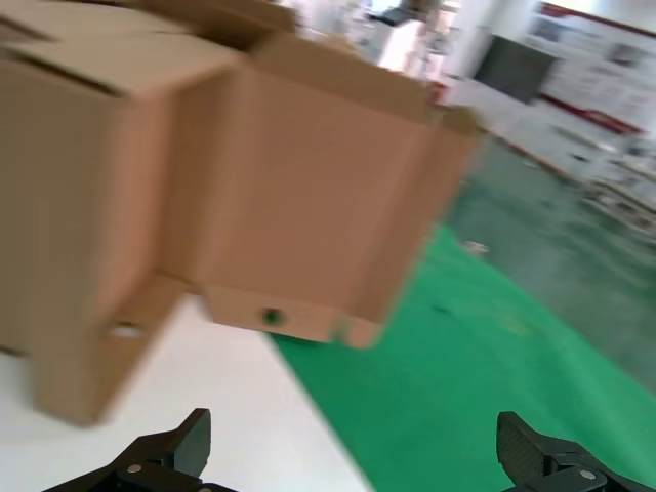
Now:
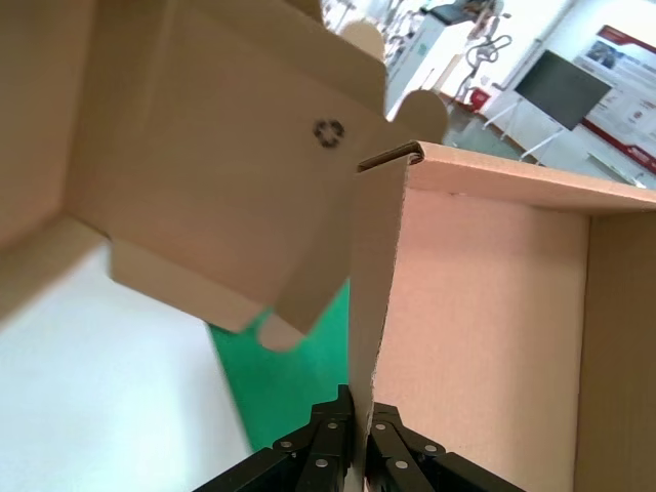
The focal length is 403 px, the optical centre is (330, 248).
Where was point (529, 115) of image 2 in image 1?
[490, 99]
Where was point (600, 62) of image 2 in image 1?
[545, 37]
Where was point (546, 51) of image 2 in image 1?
[495, 36]
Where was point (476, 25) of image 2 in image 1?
[420, 22]
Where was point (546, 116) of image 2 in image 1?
[506, 97]
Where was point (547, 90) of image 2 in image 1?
[501, 72]
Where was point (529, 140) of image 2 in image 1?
[495, 123]
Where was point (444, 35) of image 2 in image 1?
[394, 36]
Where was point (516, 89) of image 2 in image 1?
[471, 76]
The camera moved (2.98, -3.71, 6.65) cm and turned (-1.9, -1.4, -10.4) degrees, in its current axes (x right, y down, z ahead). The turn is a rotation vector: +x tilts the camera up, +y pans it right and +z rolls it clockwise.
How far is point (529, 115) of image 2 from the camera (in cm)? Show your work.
Match in image 1: (490, 99)
Lens distortion: small
Without the rotation = (490, 99) rotated by (1.9, 1.4, 10.4) degrees = (530, 115)
Parallax in x = 530 - 529 = 1 px, too small to triangulate
Depth by eye ≈ 601.3 cm
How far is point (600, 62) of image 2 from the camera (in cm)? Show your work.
Match in image 1: (545, 37)
Lens distortion: small
Without the rotation = (545, 37) rotated by (1.9, 1.4, 10.4) degrees = (599, 61)
Parallax in x = 599 - 600 = -1 px, too small to triangulate
Depth by eye ≈ 549.3 cm
